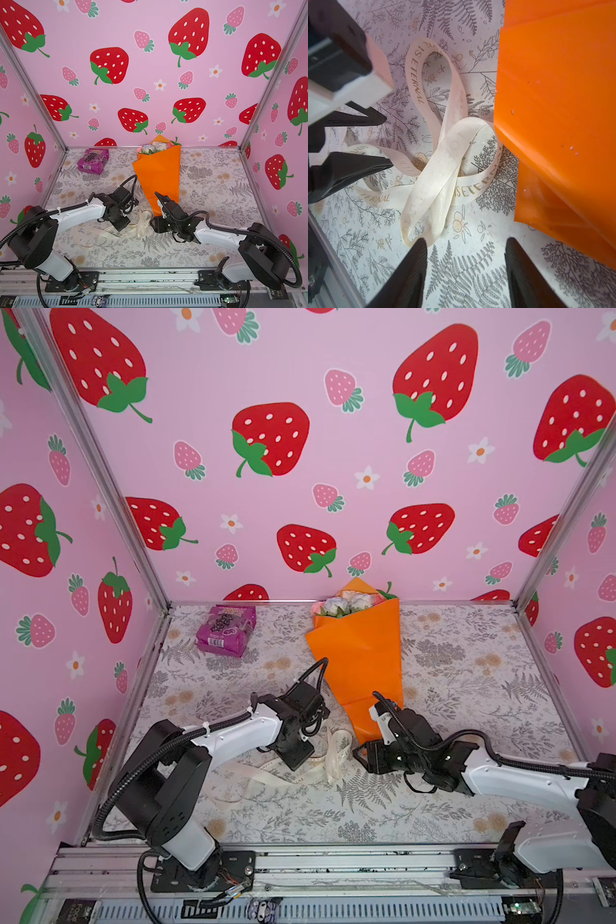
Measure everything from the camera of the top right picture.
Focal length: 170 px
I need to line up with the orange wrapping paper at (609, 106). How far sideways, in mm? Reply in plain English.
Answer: The sideways correction needed to align the end effector with the orange wrapping paper at (609, 106) is 76 mm to the right.
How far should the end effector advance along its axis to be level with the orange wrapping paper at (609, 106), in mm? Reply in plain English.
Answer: Ignoring sideways offset, the orange wrapping paper at (609, 106) is ahead of the fingertips along the approach axis by 27 mm.
